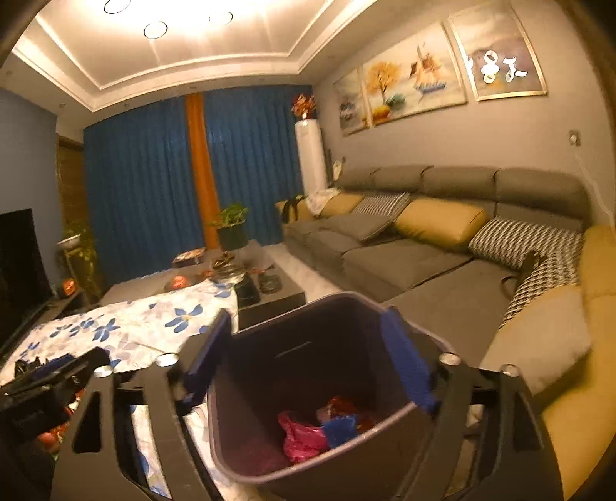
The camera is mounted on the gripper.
> Find the sofa. Give the pixel, then the depth in meters.
(424, 246), 1.40 meters
